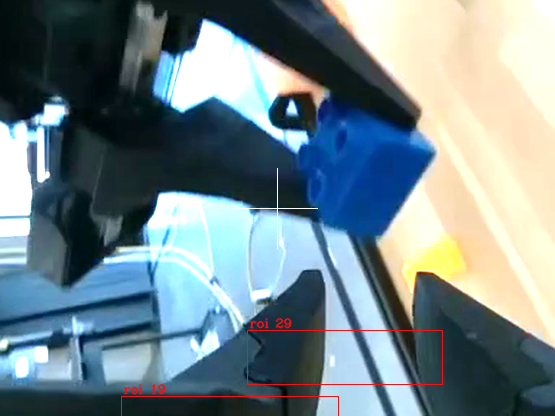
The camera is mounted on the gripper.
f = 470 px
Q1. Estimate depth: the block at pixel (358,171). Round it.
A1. 5 inches.

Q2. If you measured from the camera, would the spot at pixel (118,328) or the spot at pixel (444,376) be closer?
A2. The spot at pixel (444,376).

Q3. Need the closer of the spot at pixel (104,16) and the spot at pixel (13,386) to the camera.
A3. The spot at pixel (13,386).

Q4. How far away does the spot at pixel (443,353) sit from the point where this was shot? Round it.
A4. 3 inches.

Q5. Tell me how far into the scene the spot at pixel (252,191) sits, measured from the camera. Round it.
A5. 6 inches.

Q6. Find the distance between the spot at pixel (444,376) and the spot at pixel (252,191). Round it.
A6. 3 inches.

